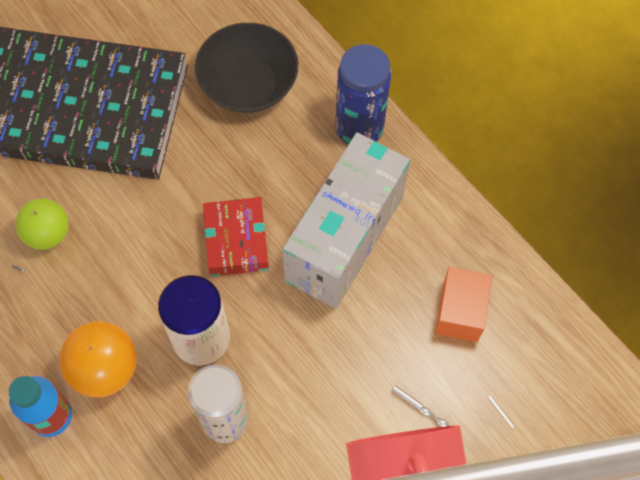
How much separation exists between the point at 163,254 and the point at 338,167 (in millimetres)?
239

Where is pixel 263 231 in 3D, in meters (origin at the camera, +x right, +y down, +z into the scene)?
(-0.066, -0.010, 1.152)

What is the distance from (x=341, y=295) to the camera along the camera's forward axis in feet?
3.700

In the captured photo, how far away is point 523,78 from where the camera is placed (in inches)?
79.88

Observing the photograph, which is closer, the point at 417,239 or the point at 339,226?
the point at 339,226

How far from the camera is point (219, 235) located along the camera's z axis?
3.772 ft

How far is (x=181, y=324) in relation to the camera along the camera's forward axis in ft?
3.308

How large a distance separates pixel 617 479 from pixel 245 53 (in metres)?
0.820

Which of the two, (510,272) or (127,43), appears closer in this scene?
(510,272)

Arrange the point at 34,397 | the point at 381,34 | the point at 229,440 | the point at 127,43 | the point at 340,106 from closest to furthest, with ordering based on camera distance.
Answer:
the point at 34,397 < the point at 229,440 < the point at 340,106 < the point at 127,43 < the point at 381,34

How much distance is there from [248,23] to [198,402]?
20.51 inches

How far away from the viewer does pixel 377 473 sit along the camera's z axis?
0.658 m

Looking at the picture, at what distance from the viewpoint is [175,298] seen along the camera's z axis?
101.9 cm

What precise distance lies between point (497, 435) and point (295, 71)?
19.77 inches

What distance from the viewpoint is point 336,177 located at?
1.099 metres

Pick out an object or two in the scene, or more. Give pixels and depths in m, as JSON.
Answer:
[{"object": "can", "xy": [194, 319], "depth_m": 1.011}, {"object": "jar", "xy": [362, 93], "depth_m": 1.112}]

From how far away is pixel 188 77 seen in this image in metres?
1.267

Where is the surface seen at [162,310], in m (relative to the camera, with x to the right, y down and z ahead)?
(-0.162, 0.073, 1.014)
